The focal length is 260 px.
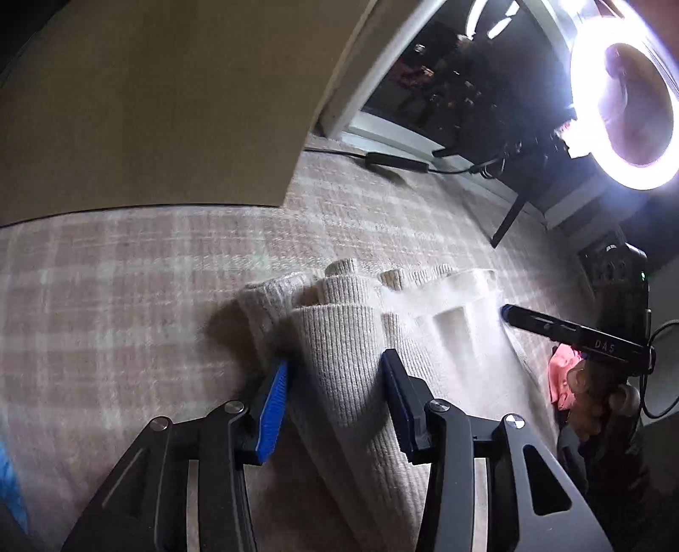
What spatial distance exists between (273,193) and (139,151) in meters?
0.10

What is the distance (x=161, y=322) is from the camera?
0.13 m

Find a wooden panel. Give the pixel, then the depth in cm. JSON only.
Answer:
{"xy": [148, 106], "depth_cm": 8.3}

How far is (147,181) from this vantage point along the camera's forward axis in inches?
4.99

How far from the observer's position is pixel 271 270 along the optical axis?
0.575 feet

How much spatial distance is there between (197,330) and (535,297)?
50.0 cm

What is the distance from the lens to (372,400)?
10.0cm

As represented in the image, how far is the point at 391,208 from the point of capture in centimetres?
26.8

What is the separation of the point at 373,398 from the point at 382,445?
0.02 meters

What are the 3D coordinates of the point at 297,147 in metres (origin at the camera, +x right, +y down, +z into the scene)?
(-0.026, -0.087, 0.146)

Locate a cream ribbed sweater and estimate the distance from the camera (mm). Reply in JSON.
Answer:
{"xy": [339, 339], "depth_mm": 109}

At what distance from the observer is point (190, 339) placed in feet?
0.43

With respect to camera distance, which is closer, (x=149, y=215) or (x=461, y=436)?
(x=461, y=436)

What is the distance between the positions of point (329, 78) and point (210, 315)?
6.03 inches

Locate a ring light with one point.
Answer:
(624, 93)

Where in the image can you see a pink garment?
(562, 374)

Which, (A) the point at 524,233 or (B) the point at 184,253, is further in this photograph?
(A) the point at 524,233

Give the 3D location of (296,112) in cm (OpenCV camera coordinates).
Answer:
(-2.4, -9.7, 12.2)

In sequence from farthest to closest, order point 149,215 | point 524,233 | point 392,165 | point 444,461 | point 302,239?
point 524,233 > point 392,165 > point 302,239 > point 149,215 > point 444,461

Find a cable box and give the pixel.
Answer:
[394,161]

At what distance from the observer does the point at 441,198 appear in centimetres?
33.5

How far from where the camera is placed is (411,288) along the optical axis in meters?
0.18

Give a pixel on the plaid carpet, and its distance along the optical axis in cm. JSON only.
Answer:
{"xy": [127, 297], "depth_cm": 12.1}
